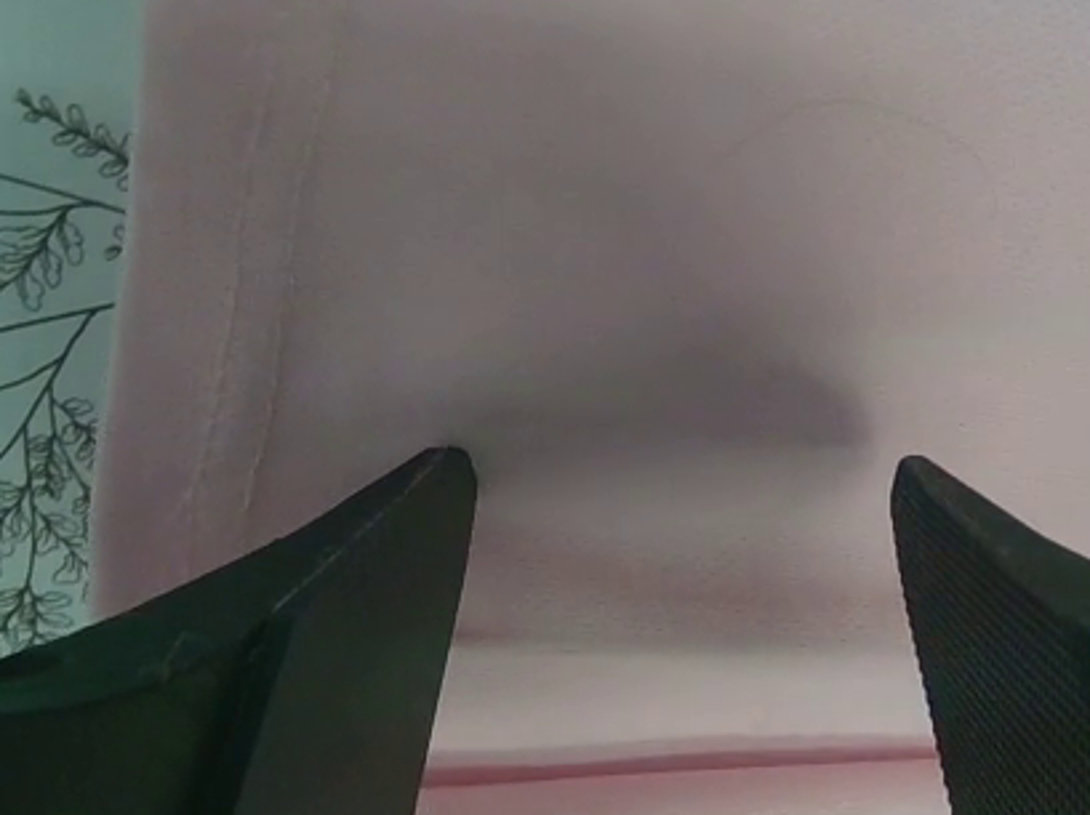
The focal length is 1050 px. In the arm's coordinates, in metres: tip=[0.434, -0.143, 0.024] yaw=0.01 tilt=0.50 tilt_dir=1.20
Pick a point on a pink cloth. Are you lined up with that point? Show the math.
Pink cloth: at (683, 203)
Spot straight below the gripper: (669, 465)
Offset right in the picture: about 0.002 m
Offset up in the picture: about 0.039 m
Picture right, in the arm's axes = (cos(yaw), sin(yaw)) = (cos(0.01), sin(0.01)) = (1.000, 0.010)
Picture up, in the arm's axes = (-sin(yaw), cos(yaw)) = (-0.010, 1.000)
Move = offset right * picture right + offset up * picture up = 0.002 * (1.000, 0.010) + 0.039 * (-0.010, 1.000) = (0.002, 0.039) m
Goal = tip + move = (0.434, -0.143) + (0.002, 0.039) = (0.436, -0.104) m
Distance to move = sqrt(0.002^2 + 0.039^2) = 0.039 m
Lined up (within 0.02 m)? 0.039 >= 0.02, so no
